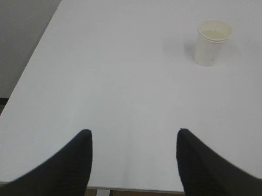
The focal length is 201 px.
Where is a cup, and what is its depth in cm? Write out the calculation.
Position in the image: (212, 43)
Endpoints: (197, 36), (220, 47)
Span in the image = √((220 - 197)² + (47 - 36)²) = 25 px
Physical span ≈ 5.4 cm
Distance from the camera = focal length · physical span / span in the image = 201 · 5.4 / 25 = 43.4 cm
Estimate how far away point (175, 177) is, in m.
0.34
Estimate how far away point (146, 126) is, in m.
0.40
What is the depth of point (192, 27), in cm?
58.0
